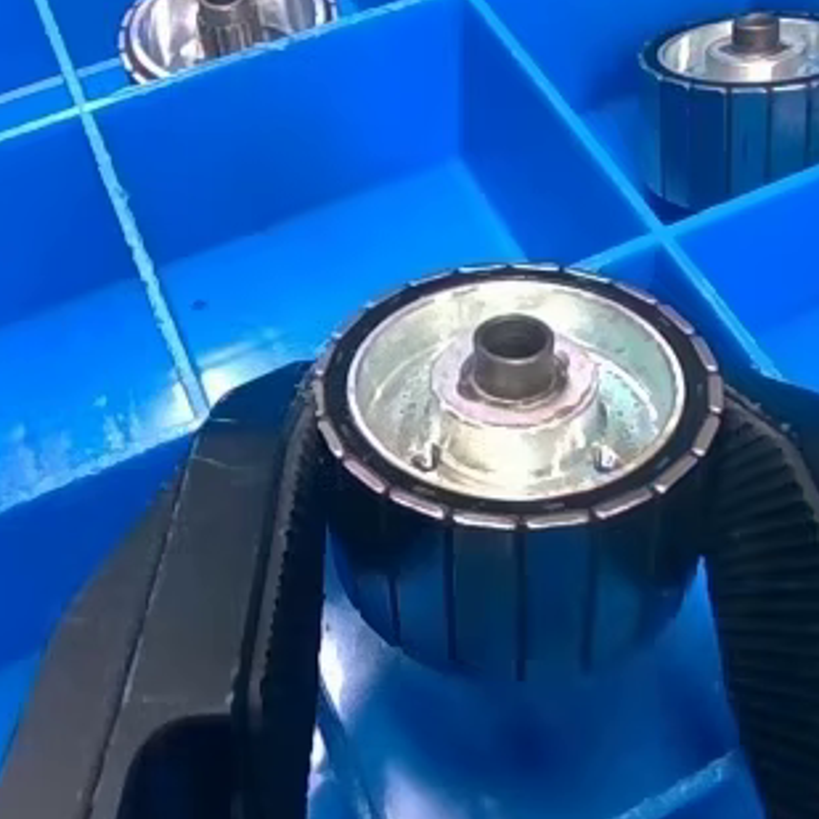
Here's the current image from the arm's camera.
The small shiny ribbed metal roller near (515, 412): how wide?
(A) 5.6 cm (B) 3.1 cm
(B) 3.1 cm
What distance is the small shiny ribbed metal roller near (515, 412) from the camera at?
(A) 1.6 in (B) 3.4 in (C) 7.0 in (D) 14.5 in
(B) 3.4 in
